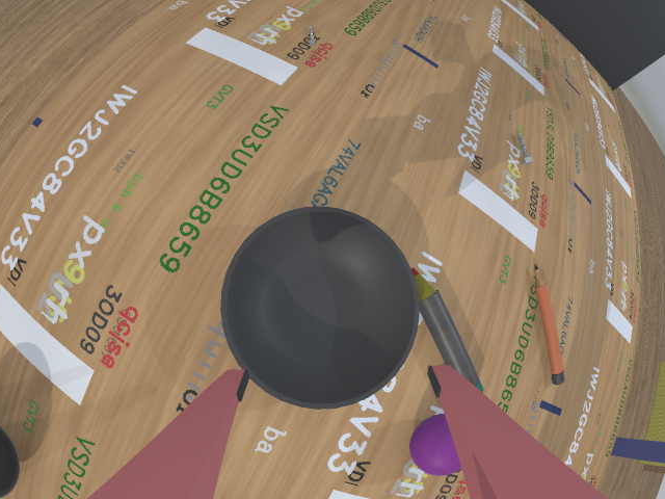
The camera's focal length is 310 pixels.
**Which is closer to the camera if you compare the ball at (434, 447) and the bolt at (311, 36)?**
the ball

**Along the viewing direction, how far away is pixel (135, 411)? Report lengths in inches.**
around 5.7 inches

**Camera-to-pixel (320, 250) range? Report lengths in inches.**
around 7.5 inches

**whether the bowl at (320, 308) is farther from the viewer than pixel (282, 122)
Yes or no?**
no

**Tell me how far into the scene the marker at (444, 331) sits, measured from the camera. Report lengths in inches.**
around 7.5 inches

